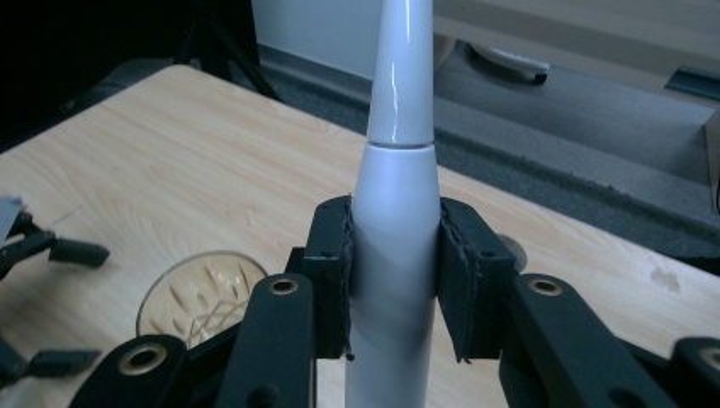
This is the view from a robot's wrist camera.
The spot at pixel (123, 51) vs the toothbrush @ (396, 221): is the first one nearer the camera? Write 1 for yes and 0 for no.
0
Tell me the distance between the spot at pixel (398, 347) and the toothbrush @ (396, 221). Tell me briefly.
Just about 3.4 centimeters.
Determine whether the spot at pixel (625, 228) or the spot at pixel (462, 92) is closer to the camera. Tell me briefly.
The spot at pixel (625, 228).
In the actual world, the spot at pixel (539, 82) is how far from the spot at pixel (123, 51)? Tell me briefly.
I get 174.2 centimeters.
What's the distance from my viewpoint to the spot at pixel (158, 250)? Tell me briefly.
Roughly 35.3 centimeters.
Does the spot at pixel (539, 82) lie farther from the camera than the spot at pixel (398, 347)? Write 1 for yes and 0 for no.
1
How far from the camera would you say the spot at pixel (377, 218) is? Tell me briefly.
Close to 8.4 centimeters.
